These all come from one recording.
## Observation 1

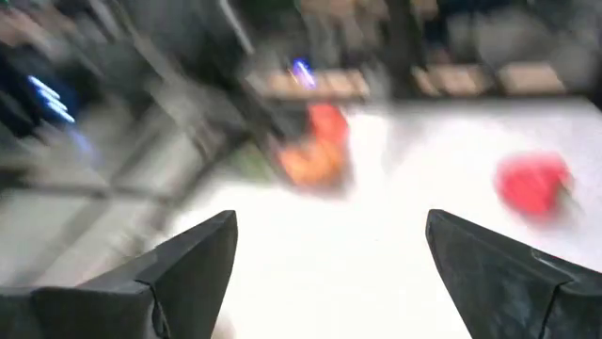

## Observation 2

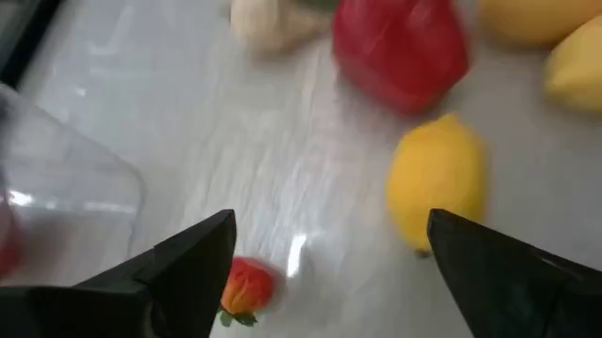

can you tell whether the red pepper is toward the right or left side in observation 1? right
